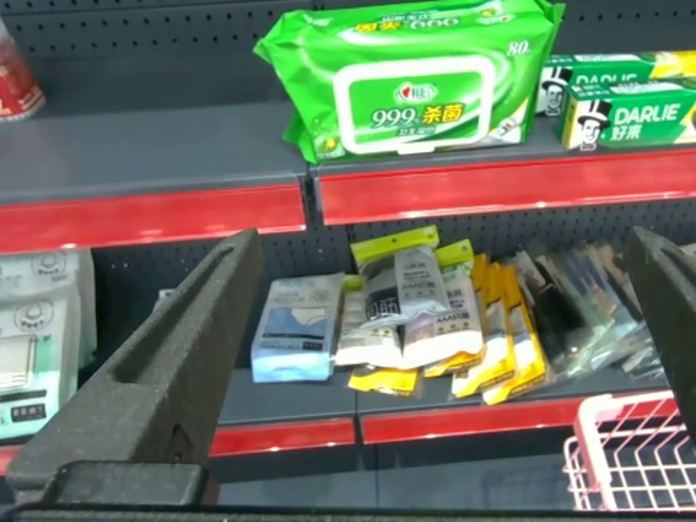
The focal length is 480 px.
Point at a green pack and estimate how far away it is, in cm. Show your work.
Pixel: (408, 77)
Edges: (286, 88), (540, 69)
Apparent span = sqrt((540 - 286)**2 + (88 - 69)**2) = 255 px
Physical span ~ 18.1 cm
Depth = focal length * physical span / apparent span = 480 * 18.1 / 255 = 34.1 cm
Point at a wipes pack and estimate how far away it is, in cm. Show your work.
Pixel: (10, 325)
Edges: (11, 280), (11, 437)
Apparent span = 437 - 280 = 157 px
Physical span ~ 21.8 cm
Depth = focal length * physical span / apparent span = 480 * 21.8 / 157 = 66.6 cm
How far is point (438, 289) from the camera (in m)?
0.703
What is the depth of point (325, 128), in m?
0.355
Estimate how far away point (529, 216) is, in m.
0.787
